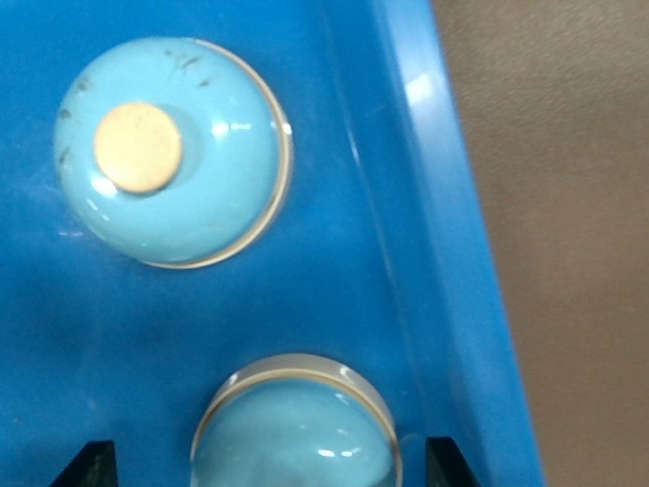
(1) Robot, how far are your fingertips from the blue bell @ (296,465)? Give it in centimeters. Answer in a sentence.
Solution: The Euclidean distance from the gripper fingertips to the blue bell @ (296,465) is 3 centimeters.
